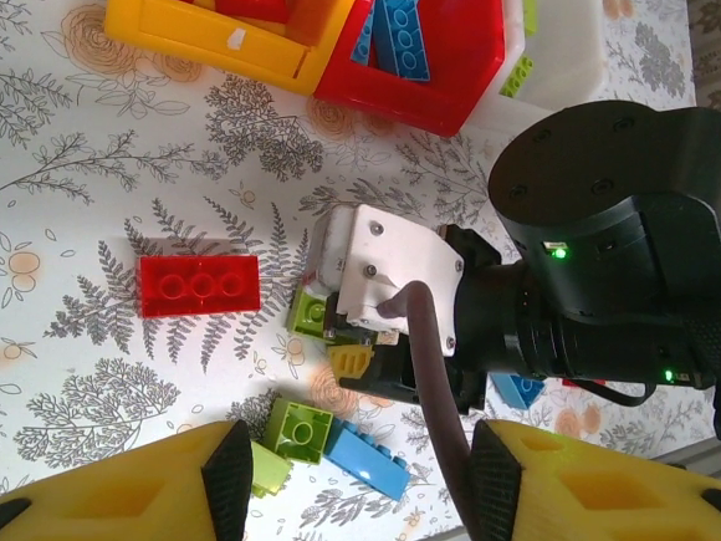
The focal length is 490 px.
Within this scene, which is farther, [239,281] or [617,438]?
[617,438]

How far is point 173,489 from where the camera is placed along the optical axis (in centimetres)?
6.5

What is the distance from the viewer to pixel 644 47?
0.62 metres

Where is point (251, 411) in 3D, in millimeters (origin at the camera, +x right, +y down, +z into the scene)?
(-66, 85, 293)

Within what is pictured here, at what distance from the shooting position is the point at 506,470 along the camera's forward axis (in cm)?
7.6

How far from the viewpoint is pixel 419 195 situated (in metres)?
0.38

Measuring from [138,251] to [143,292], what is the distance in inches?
1.31

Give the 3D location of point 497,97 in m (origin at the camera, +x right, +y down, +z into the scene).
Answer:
(0.106, -0.133, 0.371)

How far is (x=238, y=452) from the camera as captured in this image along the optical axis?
0.277ft

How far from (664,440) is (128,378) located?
57.4 centimetres

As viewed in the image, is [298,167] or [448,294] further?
[298,167]

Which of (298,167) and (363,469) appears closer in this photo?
(363,469)

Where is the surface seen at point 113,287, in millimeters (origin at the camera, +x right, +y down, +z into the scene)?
(-133, 9, 257)

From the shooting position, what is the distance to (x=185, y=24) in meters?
0.25

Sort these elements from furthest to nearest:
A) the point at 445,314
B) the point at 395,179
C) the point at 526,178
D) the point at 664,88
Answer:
the point at 664,88 > the point at 395,179 > the point at 445,314 > the point at 526,178

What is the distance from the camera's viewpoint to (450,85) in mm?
360

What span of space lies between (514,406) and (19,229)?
1.205ft

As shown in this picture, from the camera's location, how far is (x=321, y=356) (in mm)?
322

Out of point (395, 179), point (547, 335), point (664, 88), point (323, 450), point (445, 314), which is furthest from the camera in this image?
point (664, 88)

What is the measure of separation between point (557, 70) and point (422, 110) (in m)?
0.18

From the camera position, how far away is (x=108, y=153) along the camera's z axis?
0.26m

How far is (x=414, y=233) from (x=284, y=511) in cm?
19.6

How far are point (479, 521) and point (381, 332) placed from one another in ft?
0.53
